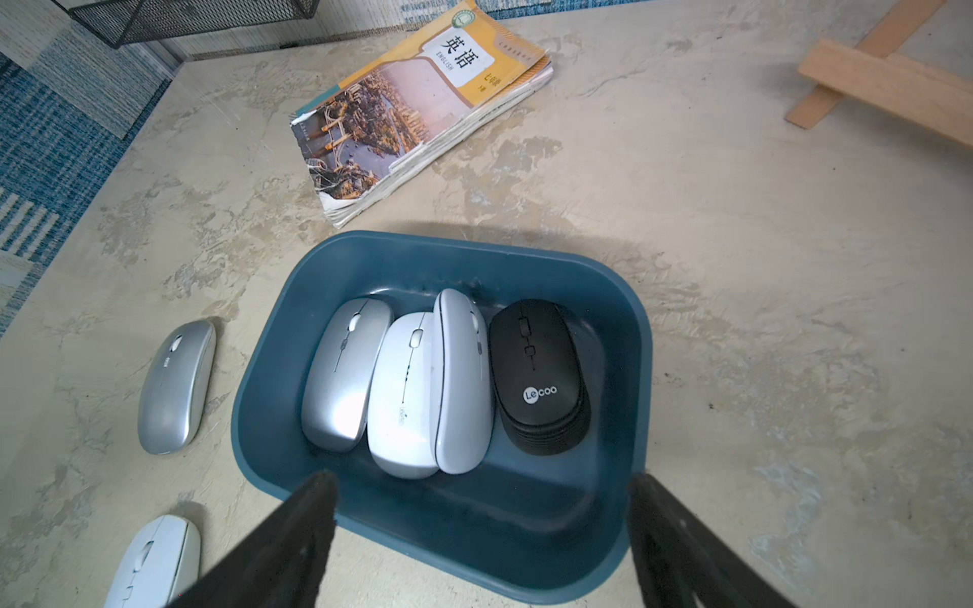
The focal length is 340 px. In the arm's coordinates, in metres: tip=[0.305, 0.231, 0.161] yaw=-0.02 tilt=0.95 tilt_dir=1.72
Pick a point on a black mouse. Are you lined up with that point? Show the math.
Black mouse: pixel (537, 374)
Spot straight below the gripper: (533, 490)
Offset right in the image ≈ 0.010 m
Offset up in the image ≈ 0.062 m
Image right, in the arm's axes = (cos(yaw), sin(yaw)) = (cos(-0.02), sin(-0.02)) = (1.000, -0.020)
Image up, in the arm's axes = (-sin(yaw), cos(yaw)) = (0.020, 1.000)
Move = offset right × image right + offset up × image up = 0.010 × (1.000, -0.020) + 0.062 × (0.020, 1.000) = (0.011, 0.062) m
Goal = tip + move = (0.305, 0.231) + (0.011, 0.062) = (0.316, 0.293) m
Distance to move = √(0.011² + 0.062²) = 0.063 m
Lined up (within 0.02 m)? 0.063 ≥ 0.02, so no
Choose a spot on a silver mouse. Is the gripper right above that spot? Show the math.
Silver mouse: pixel (345, 369)
Spot straight below the gripper: (533, 490)
Offset right in the image ≈ -0.135 m
Offset up in the image ≈ 0.075 m
Image right, in the arm's axes = (cos(yaw), sin(yaw)) = (cos(-0.02), sin(-0.02)) = (1.000, -0.020)
Image up, in the arm's axes = (-sin(yaw), cos(yaw)) = (0.020, 1.000)
Move = offset right × image right + offset up × image up = -0.135 × (1.000, -0.020) + 0.075 × (0.020, 1.000) = (-0.134, 0.078) m
Goal = tip + move = (0.305, 0.231) + (-0.134, 0.078) = (0.171, 0.309) m
Distance to move = √((-0.134)² + 0.078²) = 0.155 m
Lined up (within 0.02 m)? 0.155 ≥ 0.02, so no
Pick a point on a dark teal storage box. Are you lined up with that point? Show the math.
Dark teal storage box: pixel (421, 243)
Spot straight below the gripper: (533, 490)
Offset right in the image ≈ -0.062 m
Offset up in the image ≈ 0.142 m
Image right, in the arm's axes = (cos(yaw), sin(yaw)) = (cos(-0.02), sin(-0.02)) = (1.000, -0.020)
Image up, in the arm's axes = (-sin(yaw), cos(yaw)) = (0.020, 1.000)
Move = offset right × image right + offset up × image up = -0.062 × (1.000, -0.020) + 0.142 × (0.020, 1.000) = (-0.059, 0.143) m
Goal = tip + move = (0.305, 0.231) + (-0.059, 0.143) = (0.246, 0.374) m
Distance to move = √((-0.059)² + 0.143²) = 0.155 m
Lined up (within 0.02 m)? 0.155 ≥ 0.02, so no
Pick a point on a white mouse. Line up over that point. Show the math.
White mouse: pixel (403, 394)
Spot straight below the gripper: (533, 490)
Offset right in the image ≈ -0.082 m
Offset up in the image ≈ 0.054 m
Image right, in the arm's axes = (cos(yaw), sin(yaw)) = (cos(-0.02), sin(-0.02)) = (1.000, -0.020)
Image up, in the arm's axes = (-sin(yaw), cos(yaw)) = (0.020, 1.000)
Move = offset right × image right + offset up × image up = -0.082 × (1.000, -0.020) + 0.054 × (0.020, 1.000) = (-0.081, 0.056) m
Goal = tip + move = (0.305, 0.231) + (-0.081, 0.056) = (0.224, 0.287) m
Distance to move = √((-0.081)² + 0.056²) = 0.098 m
Lined up already (within 0.02 m)? 0.098 ≥ 0.02, so no
